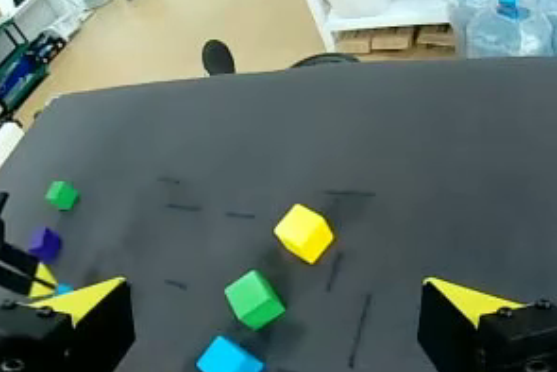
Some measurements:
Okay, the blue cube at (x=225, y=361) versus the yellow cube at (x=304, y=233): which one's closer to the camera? The blue cube.
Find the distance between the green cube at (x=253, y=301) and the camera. 27.5cm.
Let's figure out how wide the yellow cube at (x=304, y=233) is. 4.2cm.
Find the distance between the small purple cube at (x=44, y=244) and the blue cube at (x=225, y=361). 31.5cm.
